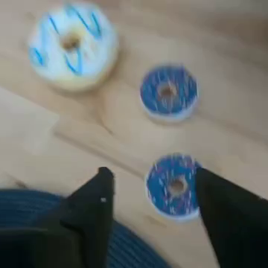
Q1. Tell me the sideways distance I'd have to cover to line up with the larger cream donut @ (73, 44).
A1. 6.1 centimeters to the left or so.

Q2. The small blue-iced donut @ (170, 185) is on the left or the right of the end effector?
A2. Right, judging by the image.

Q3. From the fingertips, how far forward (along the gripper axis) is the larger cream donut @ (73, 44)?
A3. 12.6 centimeters.

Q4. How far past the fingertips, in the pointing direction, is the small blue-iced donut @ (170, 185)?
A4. Roughly 6.6 centimeters.

